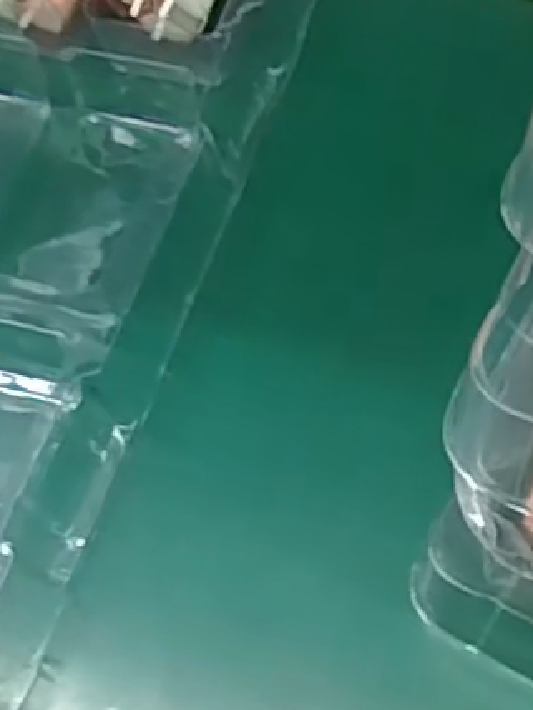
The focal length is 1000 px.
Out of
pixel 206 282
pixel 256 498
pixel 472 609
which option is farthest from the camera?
pixel 206 282

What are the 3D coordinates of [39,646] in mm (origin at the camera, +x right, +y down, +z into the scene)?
(-58, 74, 251)

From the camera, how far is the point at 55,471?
10.75 inches

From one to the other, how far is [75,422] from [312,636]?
0.09m

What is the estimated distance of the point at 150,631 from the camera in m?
0.25

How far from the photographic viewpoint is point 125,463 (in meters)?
0.27

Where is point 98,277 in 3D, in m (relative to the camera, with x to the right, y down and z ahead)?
(-0.049, -0.022, 0.305)

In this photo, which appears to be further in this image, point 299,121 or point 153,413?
point 299,121

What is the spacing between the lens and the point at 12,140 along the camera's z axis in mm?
338

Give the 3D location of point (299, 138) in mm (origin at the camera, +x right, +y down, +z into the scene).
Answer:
(11, -68, 326)

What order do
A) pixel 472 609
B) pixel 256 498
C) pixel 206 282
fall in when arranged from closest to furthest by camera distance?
pixel 472 609 → pixel 256 498 → pixel 206 282

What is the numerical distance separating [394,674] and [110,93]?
0.685 feet

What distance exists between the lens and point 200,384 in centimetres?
28.5

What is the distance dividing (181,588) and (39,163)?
0.15 metres

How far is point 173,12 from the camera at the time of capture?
33.7cm

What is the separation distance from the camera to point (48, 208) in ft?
1.06

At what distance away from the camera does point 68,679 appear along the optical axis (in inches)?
9.70

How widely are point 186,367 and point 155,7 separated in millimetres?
125

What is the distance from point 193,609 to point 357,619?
4.2 centimetres

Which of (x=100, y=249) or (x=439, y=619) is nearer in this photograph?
(x=439, y=619)

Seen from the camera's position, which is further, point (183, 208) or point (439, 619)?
point (183, 208)

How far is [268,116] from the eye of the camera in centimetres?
33.1

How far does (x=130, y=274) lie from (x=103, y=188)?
0.04 meters
